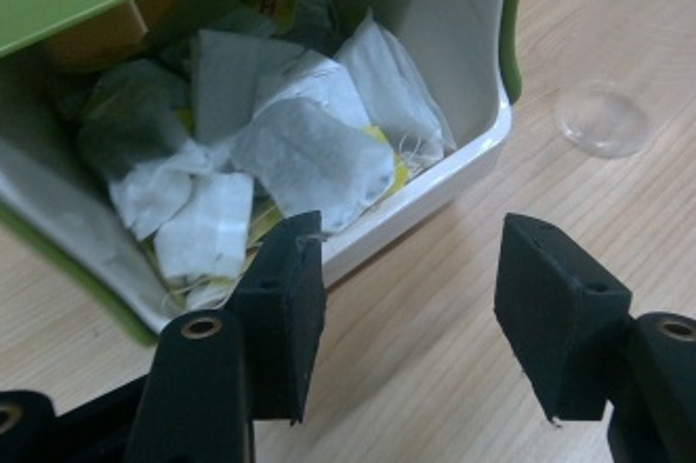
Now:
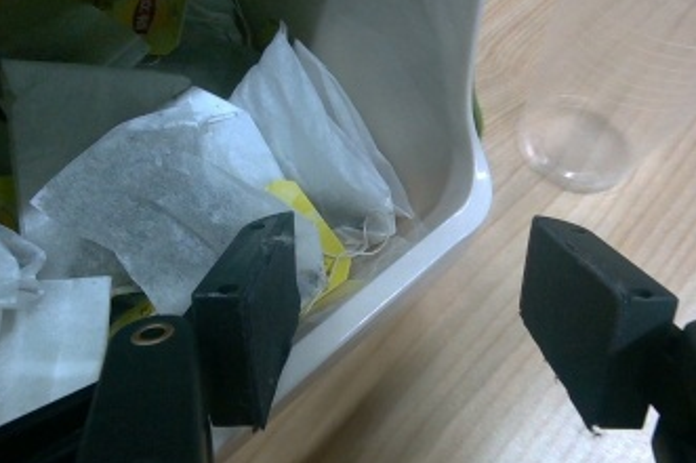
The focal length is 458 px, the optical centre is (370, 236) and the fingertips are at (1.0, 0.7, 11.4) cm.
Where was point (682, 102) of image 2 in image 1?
[695, 80]
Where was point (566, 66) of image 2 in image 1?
[599, 57]
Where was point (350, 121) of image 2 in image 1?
[413, 77]
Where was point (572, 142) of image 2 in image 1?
[602, 118]
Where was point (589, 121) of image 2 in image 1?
[617, 102]
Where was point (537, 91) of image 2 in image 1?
[571, 77]
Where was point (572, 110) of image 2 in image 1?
[603, 93]
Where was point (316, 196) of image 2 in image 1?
[389, 129]
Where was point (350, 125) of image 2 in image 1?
[413, 79]
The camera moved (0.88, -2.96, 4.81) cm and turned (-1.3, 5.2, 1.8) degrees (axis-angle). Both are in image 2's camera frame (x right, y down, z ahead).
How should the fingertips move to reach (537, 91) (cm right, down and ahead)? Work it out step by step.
Same point in image 1: (571, 77)
Lens distortion: small, but the parallax is too slight for a reliable depth
Depth by eye ≈ 17.4 cm
Right of the camera = (x − centre x) × depth ÷ focal length = (537 − 370) × 17.4 ÷ 458 = 6.3 cm
Down from the camera = (y − centre y) × depth ÷ focal length = (91 − 236) × 17.4 ÷ 458 = -5.5 cm
Offset = (right, down, depth) − fingertips = (6.3, -5.5, 17.4) − (1.0, 0.7, 11.4) = (5.3, -6.2, 6.0) cm
If I closed now, would that point be between the fingertips? no
